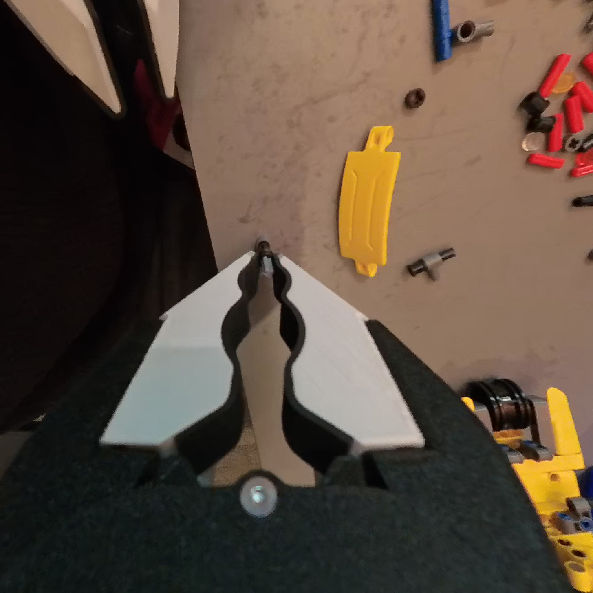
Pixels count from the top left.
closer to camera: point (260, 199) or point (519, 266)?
Point (260, 199) is closer to the camera.
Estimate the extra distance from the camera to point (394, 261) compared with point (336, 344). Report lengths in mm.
96 mm behind.
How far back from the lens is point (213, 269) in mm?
287 mm or so.
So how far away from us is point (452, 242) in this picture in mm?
Point (452, 242) sits about 184 mm away.
